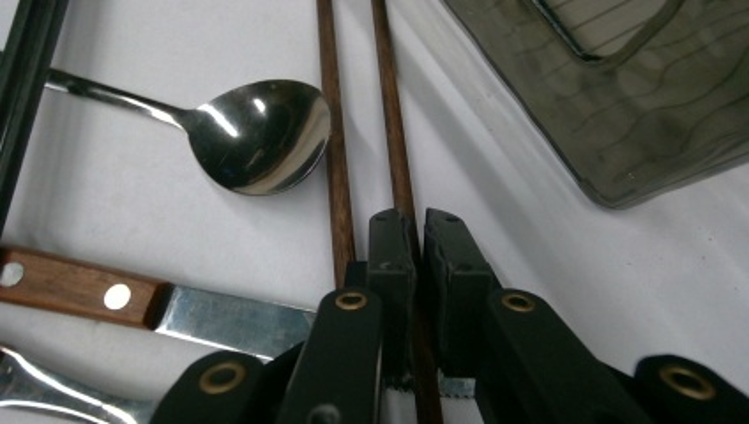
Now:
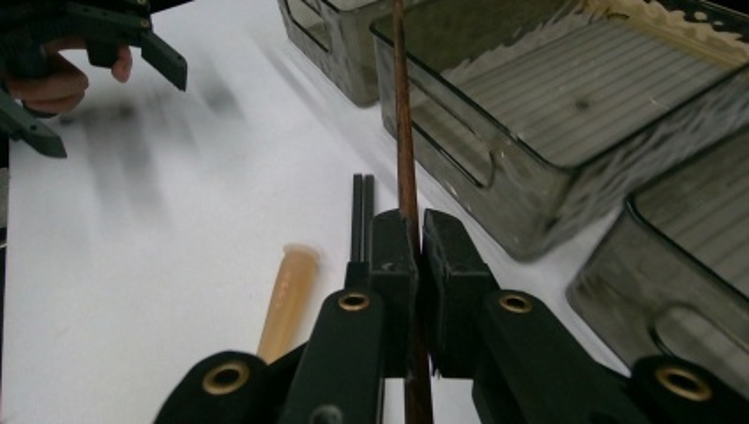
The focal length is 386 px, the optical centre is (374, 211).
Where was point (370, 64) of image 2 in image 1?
out of view
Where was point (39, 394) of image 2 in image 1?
out of view
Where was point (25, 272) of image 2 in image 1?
out of view
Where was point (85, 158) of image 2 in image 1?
out of view
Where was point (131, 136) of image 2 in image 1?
out of view
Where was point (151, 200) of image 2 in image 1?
out of view
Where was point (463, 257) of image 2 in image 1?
on the gripper
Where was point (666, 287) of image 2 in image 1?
out of view
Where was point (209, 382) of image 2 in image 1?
on the gripper
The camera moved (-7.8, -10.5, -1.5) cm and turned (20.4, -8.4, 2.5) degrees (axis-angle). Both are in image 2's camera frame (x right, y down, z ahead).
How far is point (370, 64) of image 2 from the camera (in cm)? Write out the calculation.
Match in image 1: out of view, so can't triangulate
Depth ≈ 27.6 cm
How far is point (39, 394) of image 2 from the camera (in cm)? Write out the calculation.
Match in image 1: out of view, so can't triangulate
Depth ≈ 19.5 cm
